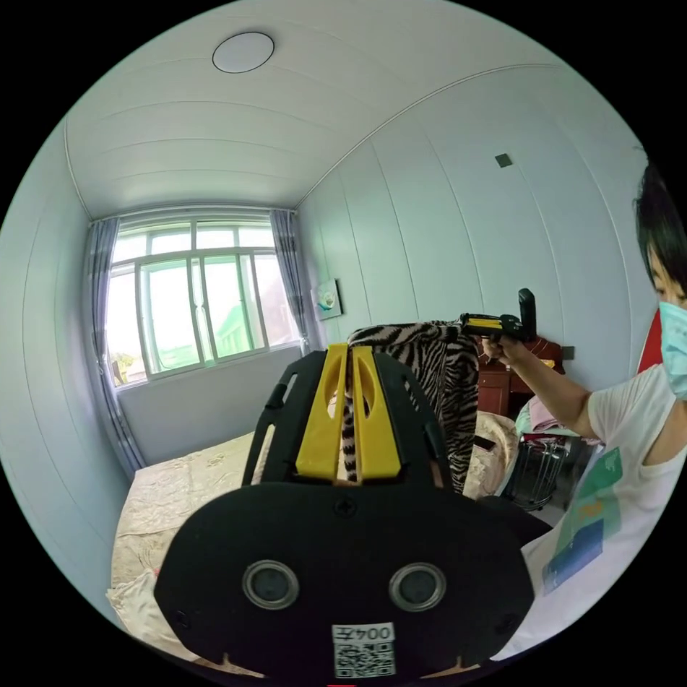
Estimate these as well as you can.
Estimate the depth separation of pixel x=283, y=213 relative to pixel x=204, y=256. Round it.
58 centimetres more distance.
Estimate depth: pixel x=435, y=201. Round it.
About 145 centimetres from the camera.
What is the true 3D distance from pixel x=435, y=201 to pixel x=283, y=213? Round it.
Best guess: 262 centimetres.
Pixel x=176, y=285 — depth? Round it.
223 centimetres or so.
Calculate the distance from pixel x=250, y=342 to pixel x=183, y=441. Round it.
Approximately 174 centimetres.
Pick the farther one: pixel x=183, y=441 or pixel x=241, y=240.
Pixel x=241, y=240 is farther.
